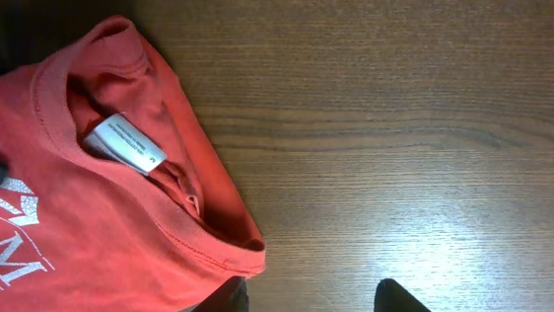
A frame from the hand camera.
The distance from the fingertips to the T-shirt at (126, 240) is 18.9 centimetres.
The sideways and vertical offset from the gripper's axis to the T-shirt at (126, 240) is 13.3 centimetres left and 6.6 centimetres down.
